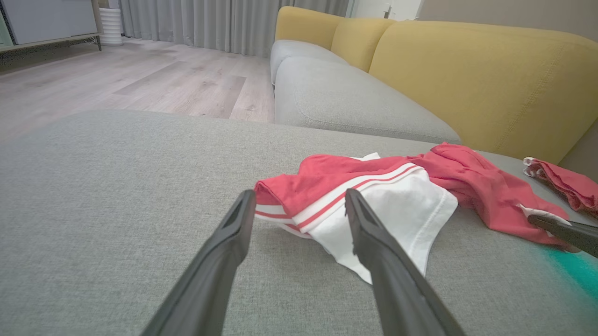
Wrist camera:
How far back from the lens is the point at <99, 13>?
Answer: ~204.6 centimetres
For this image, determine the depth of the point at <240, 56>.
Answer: ~305.4 centimetres
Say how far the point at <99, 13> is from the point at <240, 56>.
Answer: ~150.9 centimetres
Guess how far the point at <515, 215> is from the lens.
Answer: ~26.7 centimetres
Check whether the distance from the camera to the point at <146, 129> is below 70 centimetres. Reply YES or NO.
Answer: YES
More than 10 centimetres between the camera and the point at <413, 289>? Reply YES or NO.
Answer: NO
